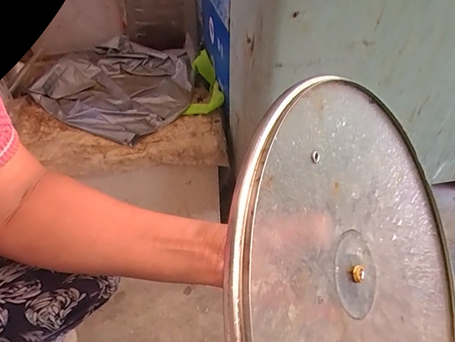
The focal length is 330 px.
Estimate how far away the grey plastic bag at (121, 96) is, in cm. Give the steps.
Edge pixels: (27, 91), (193, 88)
Physical span ≈ 31.7 cm
Span in pixels = sqrt((193 - 27)^2 + (91 - 88)^2) = 166 px
Distance from the camera = focal length * physical span / span in pixels = 330 * 31.7 / 166 = 63.0 cm
